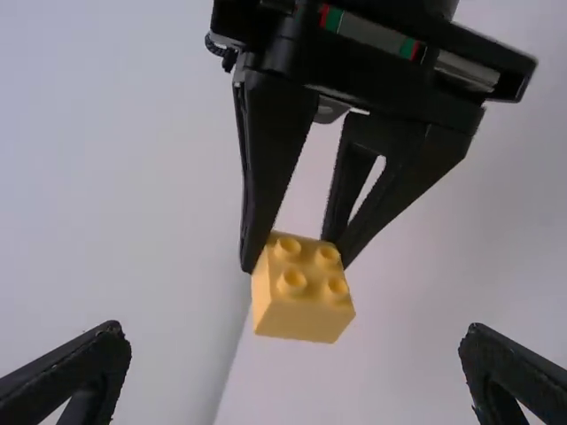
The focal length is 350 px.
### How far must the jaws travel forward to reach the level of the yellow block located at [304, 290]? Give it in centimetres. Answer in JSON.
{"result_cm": 2.2}

